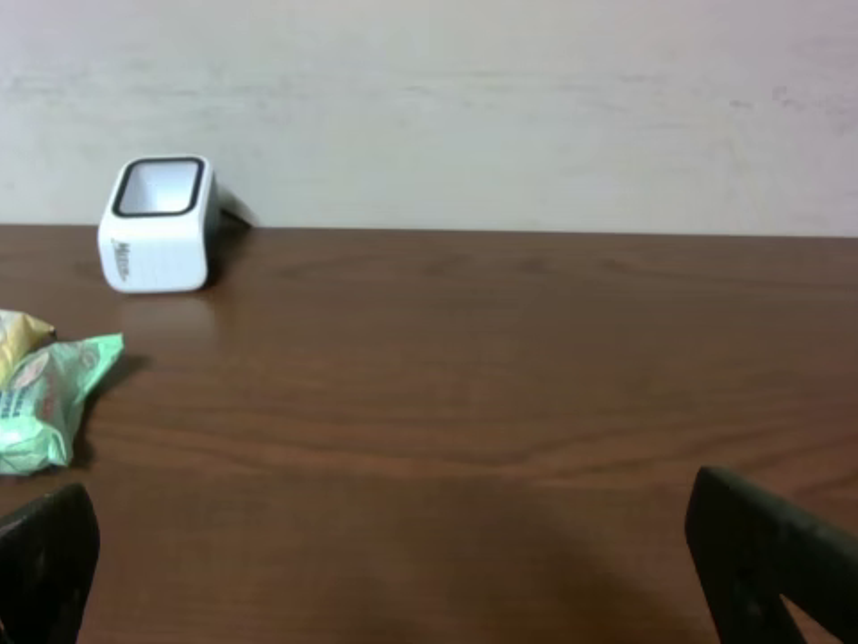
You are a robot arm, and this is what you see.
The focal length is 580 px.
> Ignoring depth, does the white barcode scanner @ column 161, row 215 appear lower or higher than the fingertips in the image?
higher
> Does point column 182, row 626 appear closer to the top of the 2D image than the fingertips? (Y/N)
N
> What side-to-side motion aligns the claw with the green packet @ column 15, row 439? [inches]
left 7.7 inches
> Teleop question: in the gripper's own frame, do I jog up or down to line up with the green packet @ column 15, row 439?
down
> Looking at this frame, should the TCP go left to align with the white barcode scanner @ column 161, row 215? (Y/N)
Y
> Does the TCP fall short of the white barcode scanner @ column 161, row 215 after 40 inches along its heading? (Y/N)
N
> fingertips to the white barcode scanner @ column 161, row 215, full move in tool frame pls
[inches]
left 7.2 inches, down 1.9 inches, forward 15.7 inches
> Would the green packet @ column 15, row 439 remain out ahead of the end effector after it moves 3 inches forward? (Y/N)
Y
